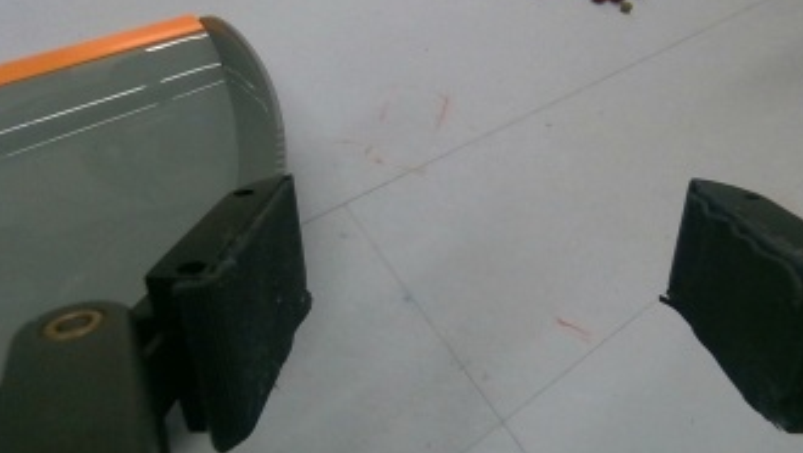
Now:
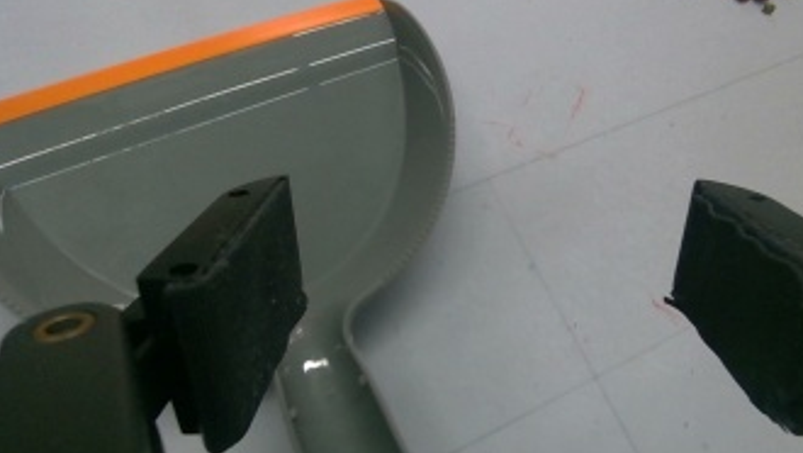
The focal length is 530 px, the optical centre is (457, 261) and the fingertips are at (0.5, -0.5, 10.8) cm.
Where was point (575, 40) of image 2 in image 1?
[432, 48]
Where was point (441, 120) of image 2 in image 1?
[273, 143]
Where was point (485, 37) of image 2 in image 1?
[329, 52]
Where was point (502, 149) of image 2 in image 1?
[359, 169]
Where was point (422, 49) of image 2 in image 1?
[249, 69]
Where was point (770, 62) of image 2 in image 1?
[637, 56]
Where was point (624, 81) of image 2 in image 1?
[490, 86]
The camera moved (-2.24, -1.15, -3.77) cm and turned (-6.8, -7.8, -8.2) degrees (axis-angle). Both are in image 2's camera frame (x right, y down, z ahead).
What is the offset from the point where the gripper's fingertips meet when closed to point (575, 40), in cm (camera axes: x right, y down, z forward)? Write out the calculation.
Match in image 1: (432, 48)
Lens distortion: small
Corrected for the turn = (432, 48) rotated by (6.8, 7.8, 8.2) degrees = (542, -27)
Parallax in y = -27 - 40 = -67 px
Pixels from centre = -27 - 261 = -288 px
Depth = (focal length × move down - pixels from centre × move ahead) / parallax = (530 × (-1.15) - (-288) × (-3.77)) / (-67) = (-609.5 - 1085.76) / (-67) = -1695.26 / (-67) = 25.3 cm
Right of the camera = (x - centre x) × depth / focal length = (575 - 457) × 25.3 / 530 = 5.6 cm
Down from the camera = (y - centre y) × depth / focal length = (40 - 261) × 25.3 / 530 = -10.5 cm
Offset = (right, down, depth) - fingertips = (5.6, -10.5, 25.3) - (0.5, -0.5, 10.8) = (5.1, -10.0, 14.5) cm
Between the fingers? no
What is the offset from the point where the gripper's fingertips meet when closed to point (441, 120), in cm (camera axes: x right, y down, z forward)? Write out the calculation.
Match in image 1: (273, 143)
Lens distortion: small
Corrected for the turn = (273, 143) rotated by (6.8, 7.8, 8.2) degrees = (368, 60)
Parallax in x = 368 - 441 = -73 px
Pixels from centre = 368 - 457 = -89 px
Depth = (focal length × move right - pixels from centre × move ahead) / parallax = (530 × (-2.24) - (-89) × (-3.77)) / (-73) = (-1187.2 - 335.53) / (-73) = -1522.73 / (-73) = 20.9 cm
Right of the camera = (x - centre x) × depth / focal length = (441 - 457) × 20.9 / 530 = -0.6 cm
Down from the camera = (y - centre y) × depth / focal length = (120 - 261) × 20.9 / 530 = -5.6 cm
Offset = (right, down, depth) - fingertips = (-0.6, -5.6, 20.9) - (0.5, -0.5, 10.8) = (-1.1, -5.1, 10.1) cm
Between the fingers? no
